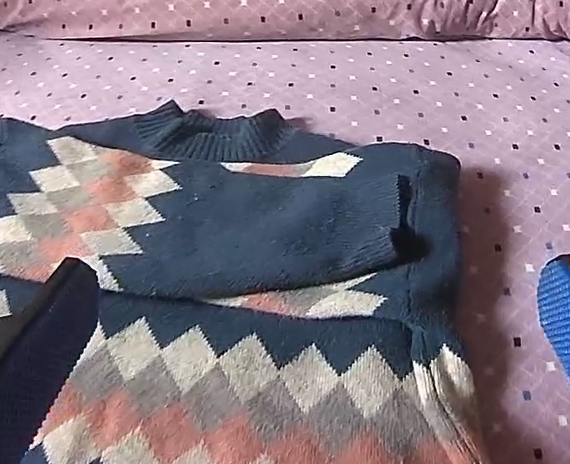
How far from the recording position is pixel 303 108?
63.3cm

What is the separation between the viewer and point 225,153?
55.5 cm

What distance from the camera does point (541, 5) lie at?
71.2cm

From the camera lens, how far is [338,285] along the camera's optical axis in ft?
1.396

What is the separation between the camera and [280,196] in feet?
1.608

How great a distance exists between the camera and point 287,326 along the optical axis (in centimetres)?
41.2

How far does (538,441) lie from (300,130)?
15.40 inches

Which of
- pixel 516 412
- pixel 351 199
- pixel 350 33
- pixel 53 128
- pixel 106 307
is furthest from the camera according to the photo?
pixel 350 33

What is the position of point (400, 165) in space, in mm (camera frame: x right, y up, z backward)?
(105, 59, -482)

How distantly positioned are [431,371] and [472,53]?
53.2cm

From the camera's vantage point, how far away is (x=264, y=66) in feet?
2.302

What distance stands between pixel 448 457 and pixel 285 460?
108 millimetres

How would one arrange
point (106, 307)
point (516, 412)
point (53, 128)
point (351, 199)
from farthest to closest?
point (53, 128) > point (351, 199) > point (106, 307) > point (516, 412)

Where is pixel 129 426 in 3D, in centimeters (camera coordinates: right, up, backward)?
(-10.7, -14.0, -35.4)

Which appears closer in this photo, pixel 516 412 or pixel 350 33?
pixel 516 412

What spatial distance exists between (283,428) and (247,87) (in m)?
0.445

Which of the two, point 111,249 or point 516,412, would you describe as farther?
point 111,249

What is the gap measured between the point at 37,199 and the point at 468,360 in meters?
0.402

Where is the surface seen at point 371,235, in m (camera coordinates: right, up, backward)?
(0.070, -0.004, -0.436)

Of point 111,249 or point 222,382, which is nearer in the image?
point 222,382

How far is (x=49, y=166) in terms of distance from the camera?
508 millimetres

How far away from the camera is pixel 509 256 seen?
47.0 centimetres

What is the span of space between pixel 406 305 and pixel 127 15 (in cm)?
59.5
